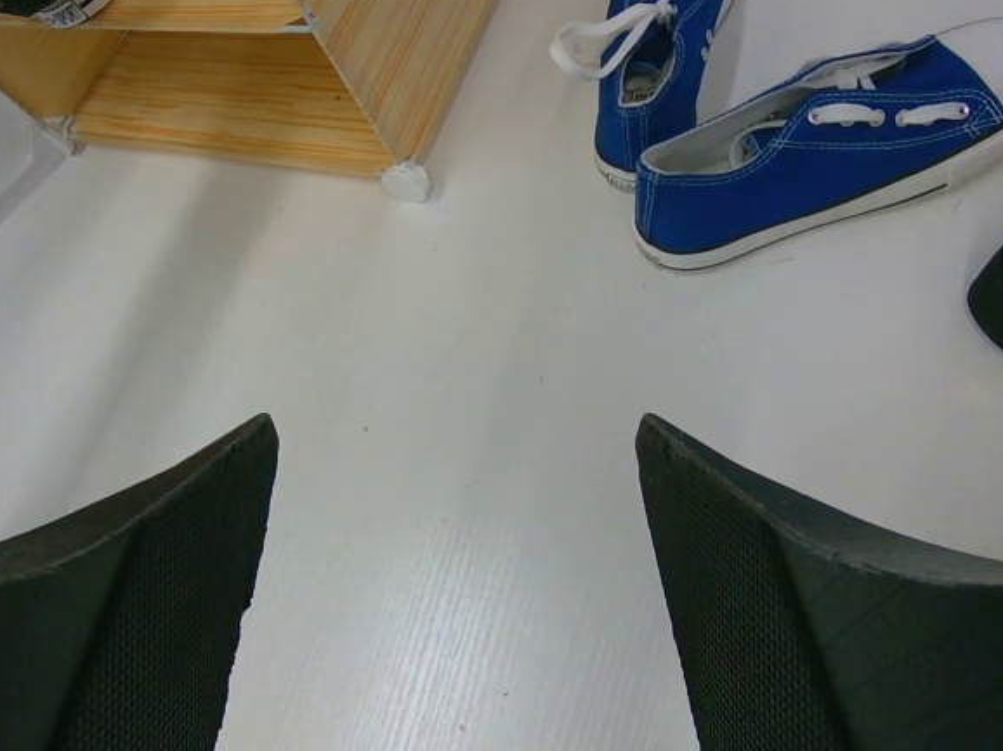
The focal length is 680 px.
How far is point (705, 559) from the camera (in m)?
0.106
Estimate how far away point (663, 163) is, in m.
0.385
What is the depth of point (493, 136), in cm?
52.1
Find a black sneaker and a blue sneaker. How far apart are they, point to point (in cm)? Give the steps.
Black sneaker: pixel (995, 292), depth ~ 34.3 cm
Blue sneaker: pixel (891, 125), depth ~ 37.4 cm
Difference in the image plane ~ 10.1 cm
Depth difference = 37.4 - 34.3 = 3.1 cm
Distance = sqrt(difference in the image plane**2 + depth difference**2) = sqrt(10.1**2 + 3.1**2) = 10.6 cm
